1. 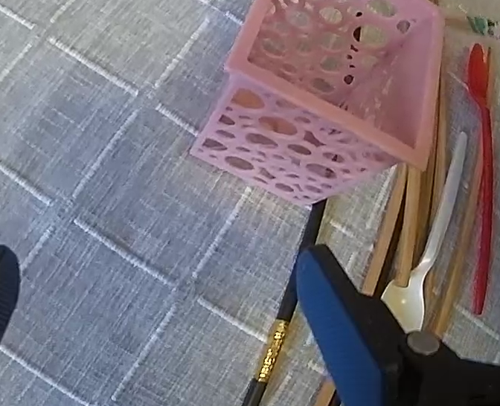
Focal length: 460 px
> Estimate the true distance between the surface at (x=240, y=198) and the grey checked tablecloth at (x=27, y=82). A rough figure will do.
Roughly 13 cm
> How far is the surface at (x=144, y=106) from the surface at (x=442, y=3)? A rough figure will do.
Roughly 25 cm
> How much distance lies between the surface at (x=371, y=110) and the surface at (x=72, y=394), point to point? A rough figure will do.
Roughly 19 cm
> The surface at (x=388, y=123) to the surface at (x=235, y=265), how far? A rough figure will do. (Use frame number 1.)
Roughly 10 cm
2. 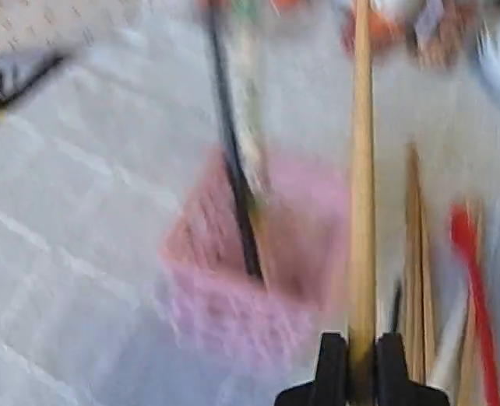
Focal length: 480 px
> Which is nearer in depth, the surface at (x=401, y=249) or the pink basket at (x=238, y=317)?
The pink basket at (x=238, y=317)
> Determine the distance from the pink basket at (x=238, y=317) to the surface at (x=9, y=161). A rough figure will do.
Roughly 23 cm
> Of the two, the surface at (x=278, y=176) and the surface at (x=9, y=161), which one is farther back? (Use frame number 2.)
The surface at (x=9, y=161)
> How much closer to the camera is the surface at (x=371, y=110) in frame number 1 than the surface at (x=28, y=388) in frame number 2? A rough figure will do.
5 cm
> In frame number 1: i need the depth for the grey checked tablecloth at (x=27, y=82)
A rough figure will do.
Roughly 21 cm
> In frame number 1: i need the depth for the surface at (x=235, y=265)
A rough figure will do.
Roughly 23 cm
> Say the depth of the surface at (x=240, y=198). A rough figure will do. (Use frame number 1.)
Roughly 23 cm
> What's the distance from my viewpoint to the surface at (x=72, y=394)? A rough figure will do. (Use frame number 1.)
Roughly 19 cm
